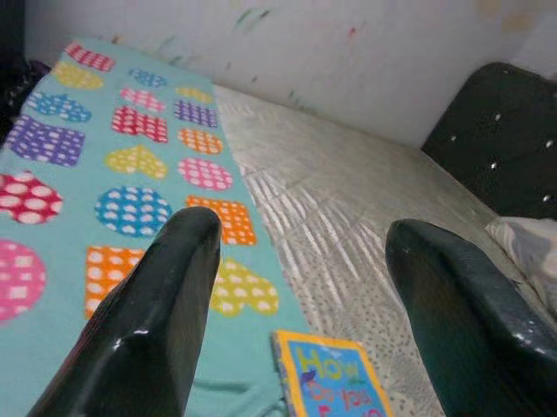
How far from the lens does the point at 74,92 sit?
833 mm

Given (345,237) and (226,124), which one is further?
(226,124)

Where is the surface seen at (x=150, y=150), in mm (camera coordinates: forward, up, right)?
(779, 131, -296)

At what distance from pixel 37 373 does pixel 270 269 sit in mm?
358

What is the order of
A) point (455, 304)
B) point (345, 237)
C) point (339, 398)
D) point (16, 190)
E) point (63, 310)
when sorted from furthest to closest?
point (345, 237) → point (16, 190) → point (339, 398) → point (63, 310) → point (455, 304)

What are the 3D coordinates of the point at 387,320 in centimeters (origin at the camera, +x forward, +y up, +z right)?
(65.2, -20.2, 19.0)

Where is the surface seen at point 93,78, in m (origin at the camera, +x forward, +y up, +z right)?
(0.929, 0.349, -0.504)

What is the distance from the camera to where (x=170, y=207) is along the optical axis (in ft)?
2.142

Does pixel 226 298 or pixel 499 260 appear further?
pixel 499 260

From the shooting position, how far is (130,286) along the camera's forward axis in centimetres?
6.6

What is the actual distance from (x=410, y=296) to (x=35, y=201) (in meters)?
0.598

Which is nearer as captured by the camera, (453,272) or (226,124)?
(453,272)

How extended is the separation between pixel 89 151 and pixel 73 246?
266 millimetres

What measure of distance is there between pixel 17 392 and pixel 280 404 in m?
0.269

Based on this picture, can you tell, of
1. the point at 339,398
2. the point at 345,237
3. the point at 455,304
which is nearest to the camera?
the point at 455,304

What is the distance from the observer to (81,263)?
1.564ft

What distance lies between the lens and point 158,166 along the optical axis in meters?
0.745

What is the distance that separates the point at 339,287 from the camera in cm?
67.0

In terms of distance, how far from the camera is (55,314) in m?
0.407

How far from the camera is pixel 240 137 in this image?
1051 mm

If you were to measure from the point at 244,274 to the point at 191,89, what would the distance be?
82.7cm

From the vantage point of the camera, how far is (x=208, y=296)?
0.304 ft

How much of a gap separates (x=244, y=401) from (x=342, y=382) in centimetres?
14.9
